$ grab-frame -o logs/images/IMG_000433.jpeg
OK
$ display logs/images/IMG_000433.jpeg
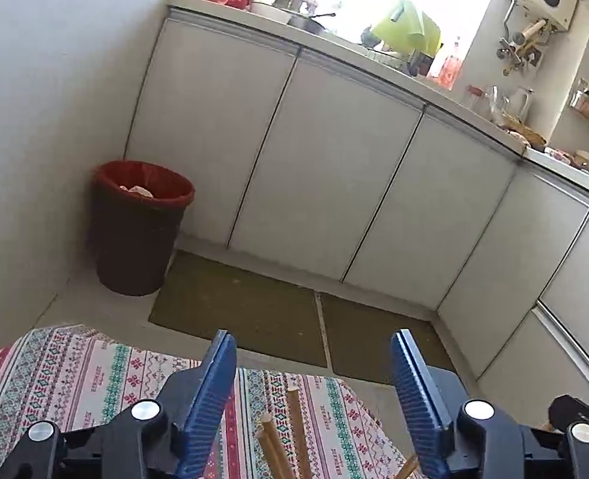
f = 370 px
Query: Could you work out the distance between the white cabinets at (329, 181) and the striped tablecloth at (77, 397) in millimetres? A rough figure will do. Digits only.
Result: 902
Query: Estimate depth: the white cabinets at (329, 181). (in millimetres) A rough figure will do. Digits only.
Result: 1099
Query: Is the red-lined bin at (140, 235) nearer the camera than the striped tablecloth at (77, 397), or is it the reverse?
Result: striped tablecloth
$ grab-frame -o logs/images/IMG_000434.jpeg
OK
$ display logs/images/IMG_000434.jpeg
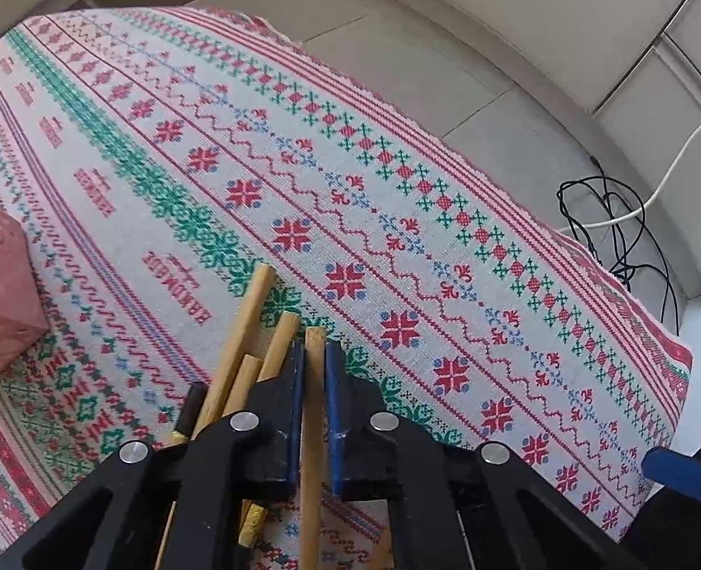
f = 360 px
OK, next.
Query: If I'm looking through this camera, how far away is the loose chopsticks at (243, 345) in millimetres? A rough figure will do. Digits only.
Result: 126
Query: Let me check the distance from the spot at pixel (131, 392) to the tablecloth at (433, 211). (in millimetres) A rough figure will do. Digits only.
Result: 150
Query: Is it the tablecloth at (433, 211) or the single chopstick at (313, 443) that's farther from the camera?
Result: tablecloth
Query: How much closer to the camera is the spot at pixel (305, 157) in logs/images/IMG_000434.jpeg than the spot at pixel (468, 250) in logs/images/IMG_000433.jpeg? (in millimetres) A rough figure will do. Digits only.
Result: 1065
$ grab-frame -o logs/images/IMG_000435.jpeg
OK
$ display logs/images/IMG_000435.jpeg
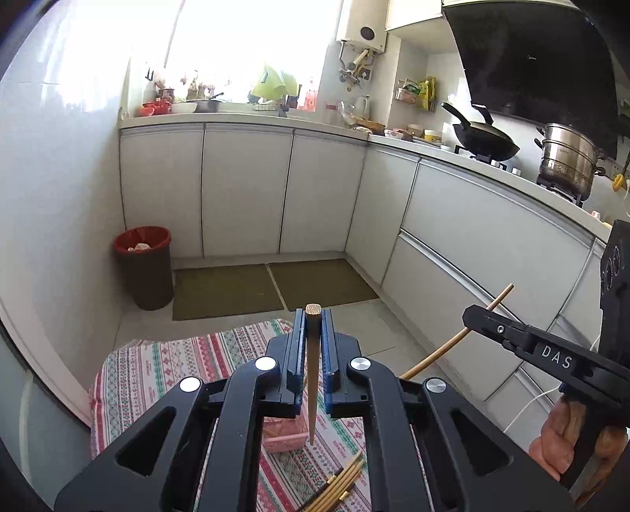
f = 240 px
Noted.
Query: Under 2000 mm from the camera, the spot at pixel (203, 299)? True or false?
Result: true
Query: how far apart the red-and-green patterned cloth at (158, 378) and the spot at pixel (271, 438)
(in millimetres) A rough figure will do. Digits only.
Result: 294
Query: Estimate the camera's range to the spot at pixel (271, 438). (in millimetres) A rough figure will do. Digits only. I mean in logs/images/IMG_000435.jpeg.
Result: 277
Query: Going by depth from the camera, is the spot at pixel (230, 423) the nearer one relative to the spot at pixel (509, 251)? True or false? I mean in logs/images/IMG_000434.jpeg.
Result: true
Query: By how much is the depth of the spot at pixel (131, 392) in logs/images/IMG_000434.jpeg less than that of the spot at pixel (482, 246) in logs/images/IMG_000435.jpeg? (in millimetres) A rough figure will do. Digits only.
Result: 524
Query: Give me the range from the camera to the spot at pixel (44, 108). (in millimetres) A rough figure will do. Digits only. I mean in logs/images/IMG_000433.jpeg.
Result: 492
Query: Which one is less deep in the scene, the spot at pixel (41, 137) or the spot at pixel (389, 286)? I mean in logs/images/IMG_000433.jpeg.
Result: spot at pixel (41, 137)
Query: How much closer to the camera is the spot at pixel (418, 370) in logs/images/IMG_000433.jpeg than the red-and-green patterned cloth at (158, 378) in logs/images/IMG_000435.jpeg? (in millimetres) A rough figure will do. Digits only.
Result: 296
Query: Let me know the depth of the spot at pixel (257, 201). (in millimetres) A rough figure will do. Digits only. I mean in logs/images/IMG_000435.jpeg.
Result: 1111
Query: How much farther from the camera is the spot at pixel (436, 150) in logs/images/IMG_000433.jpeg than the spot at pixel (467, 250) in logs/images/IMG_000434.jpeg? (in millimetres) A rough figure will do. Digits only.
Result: 910
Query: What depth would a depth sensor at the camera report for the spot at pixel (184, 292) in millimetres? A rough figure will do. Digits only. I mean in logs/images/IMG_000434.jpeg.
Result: 133
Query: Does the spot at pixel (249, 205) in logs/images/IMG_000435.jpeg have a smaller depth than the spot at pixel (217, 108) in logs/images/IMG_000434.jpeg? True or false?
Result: false
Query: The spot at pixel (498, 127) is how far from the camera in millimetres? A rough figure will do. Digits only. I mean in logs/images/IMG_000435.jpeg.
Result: 885
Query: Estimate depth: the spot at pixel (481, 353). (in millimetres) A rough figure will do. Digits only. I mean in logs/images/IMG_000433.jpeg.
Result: 1013
